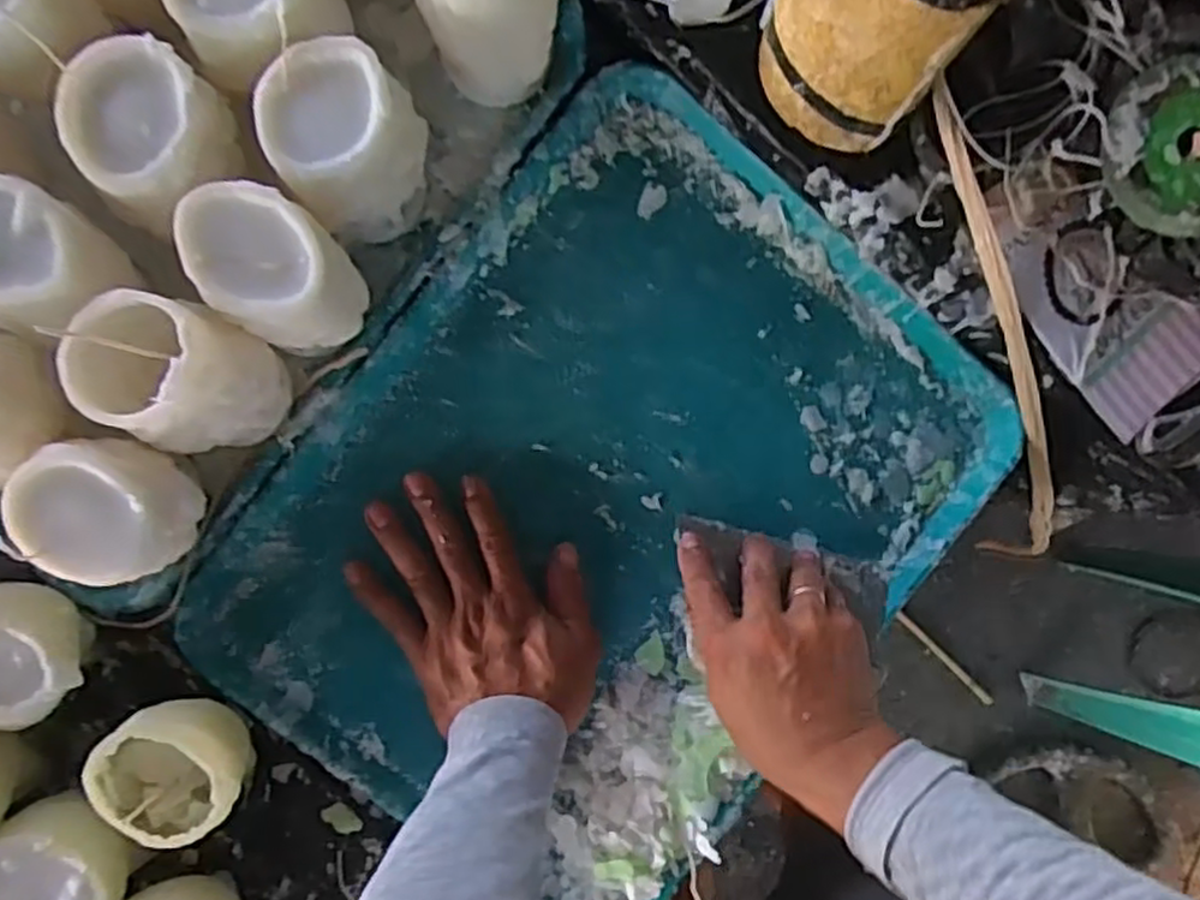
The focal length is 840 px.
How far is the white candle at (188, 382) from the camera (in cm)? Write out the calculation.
Edges: (70, 323), (287, 416)
Physical size: about 12.2 cm
Size in the image = sqrt((287 - 70)^2 + (416 - 323)^2) = 236 px
Distance from the camera = focal length * physical size / size in the image = 840 * 12.2 / 236 = 43.4 cm
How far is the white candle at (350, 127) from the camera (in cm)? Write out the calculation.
Edges: (348, 36), (348, 243)
Physical size: about 10.6 cm
Size in the image = 243 - 36 = 207 px
Distance from the camera = focal length * physical size / size in the image = 840 * 10.6 / 207 = 43.0 cm
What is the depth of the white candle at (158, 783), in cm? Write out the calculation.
Edges: (80, 774), (251, 774)
Physical size: about 9.7 cm
Size in the image = 251 - 80 = 171 px
Distance from the camera = focal length * physical size / size in the image = 840 * 9.7 / 171 = 47.6 cm
